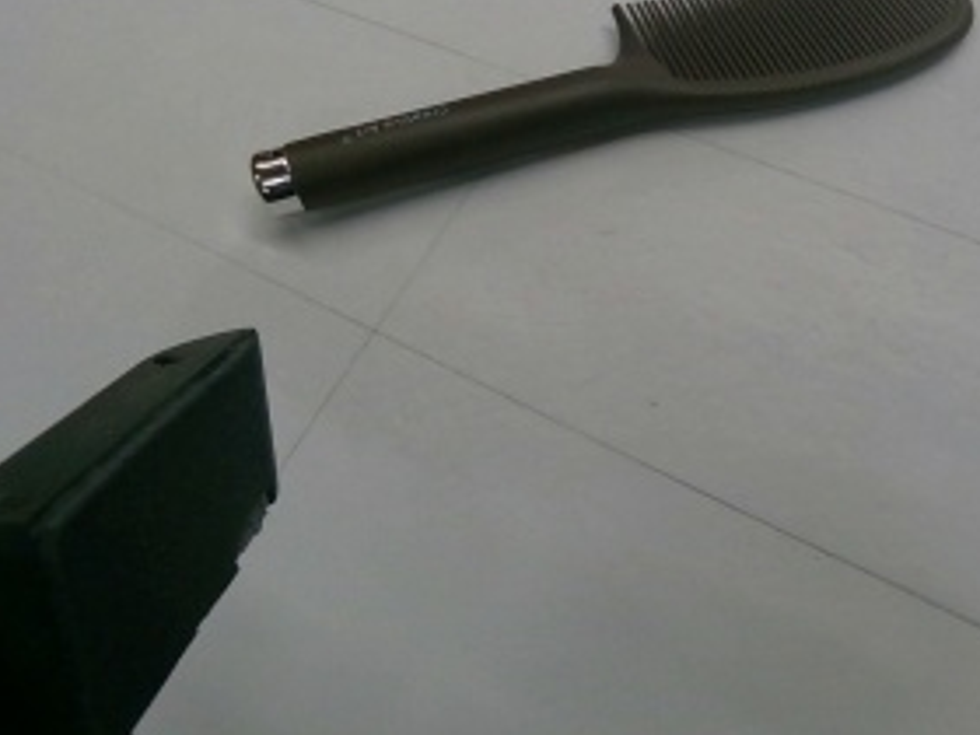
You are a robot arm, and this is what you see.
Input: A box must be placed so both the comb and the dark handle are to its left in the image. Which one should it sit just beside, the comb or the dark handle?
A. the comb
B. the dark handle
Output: A
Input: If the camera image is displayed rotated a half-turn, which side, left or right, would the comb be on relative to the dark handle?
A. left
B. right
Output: A
